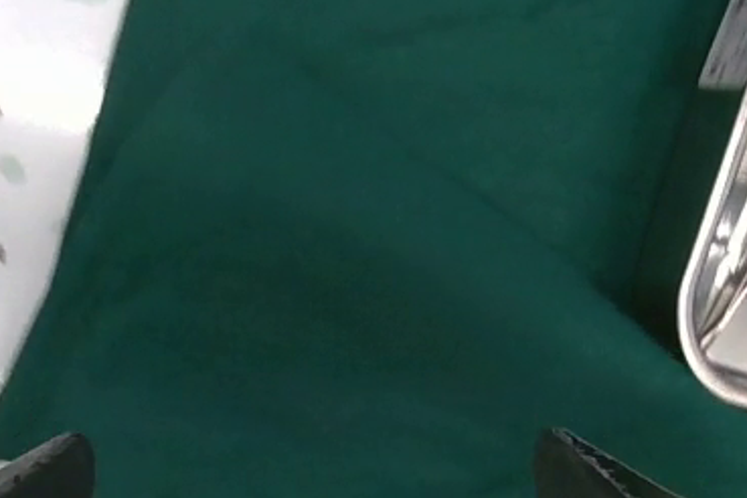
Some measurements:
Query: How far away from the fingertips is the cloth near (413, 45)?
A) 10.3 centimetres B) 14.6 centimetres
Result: B
